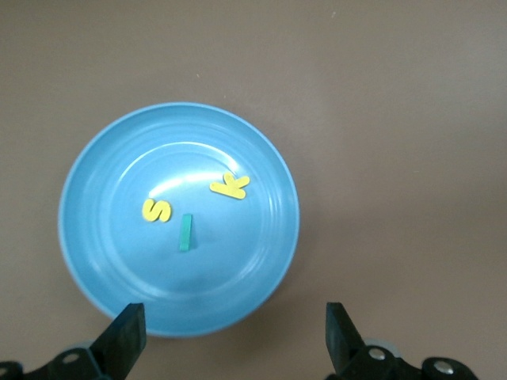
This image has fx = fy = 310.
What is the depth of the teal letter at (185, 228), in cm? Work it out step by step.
True size ≈ 3.2 cm
Endpoints: (184, 251), (187, 214)
Apparent size = √((187 - 184)² + (251 - 214)²) = 37 px
Distance = focal length · true size / apparent size = 310 · 3.2 / 37 = 26.8 cm
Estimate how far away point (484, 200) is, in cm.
32.4
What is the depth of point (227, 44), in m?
0.289
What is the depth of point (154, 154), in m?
0.270
